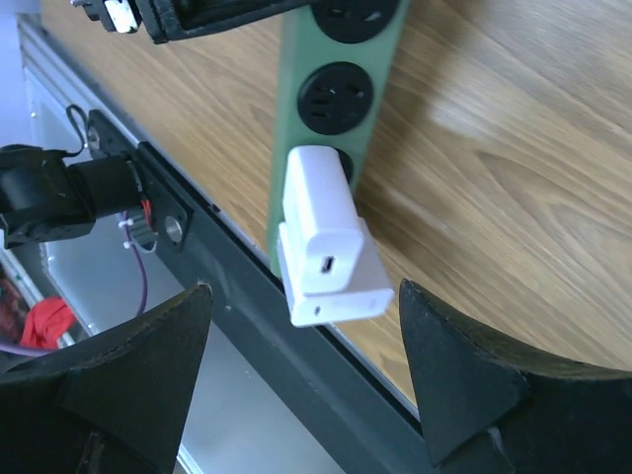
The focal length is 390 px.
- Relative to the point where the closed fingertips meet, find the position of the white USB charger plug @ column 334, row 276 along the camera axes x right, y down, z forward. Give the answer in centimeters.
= (1.3, -0.2, 2.9)
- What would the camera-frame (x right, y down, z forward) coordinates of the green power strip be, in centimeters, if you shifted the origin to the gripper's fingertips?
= (0.1, -9.6, 0.7)
